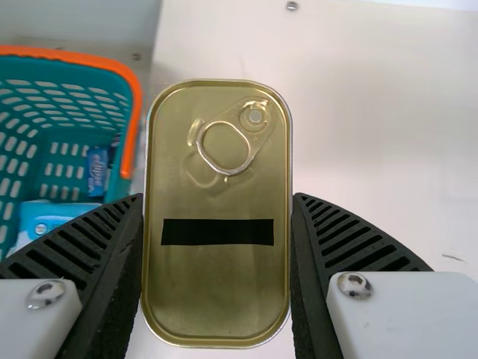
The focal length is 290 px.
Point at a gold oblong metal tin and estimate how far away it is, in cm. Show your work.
Position in the image: (213, 295)
Endpoints: (144, 212), (289, 215)
Size in the image = √((289 - 144)² + (215 - 212)²) = 145 px
Physical size ≈ 5.7 cm
Depth = focal length · physical size / size in the image = 290 · 5.7 / 145 = 11.4 cm
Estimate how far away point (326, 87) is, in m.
0.360
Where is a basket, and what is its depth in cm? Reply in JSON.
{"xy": [67, 101], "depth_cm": 39.7}
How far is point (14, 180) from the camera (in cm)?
43.5
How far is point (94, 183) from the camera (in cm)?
45.1
